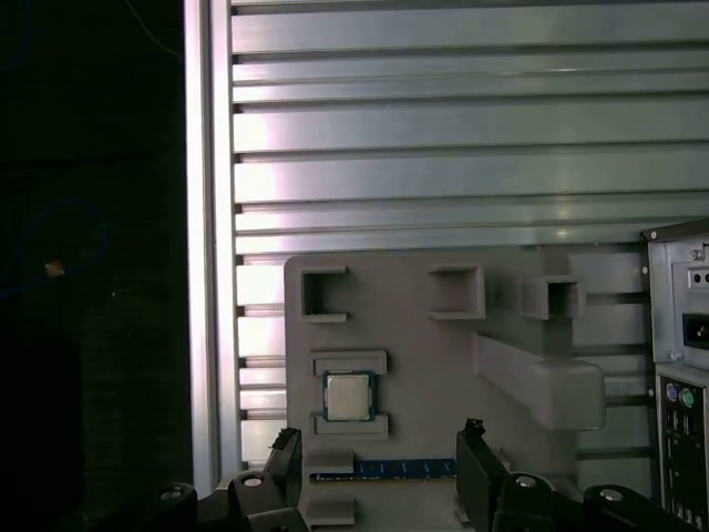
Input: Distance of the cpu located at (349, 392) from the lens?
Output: 318 mm
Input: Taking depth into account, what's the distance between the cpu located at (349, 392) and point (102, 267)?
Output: 1124 mm
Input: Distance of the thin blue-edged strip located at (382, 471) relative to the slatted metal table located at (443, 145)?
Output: 249 mm
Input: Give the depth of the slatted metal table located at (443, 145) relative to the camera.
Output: 344 mm
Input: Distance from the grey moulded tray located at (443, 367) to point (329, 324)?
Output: 92 mm
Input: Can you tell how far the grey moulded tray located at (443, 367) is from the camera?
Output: 332 mm
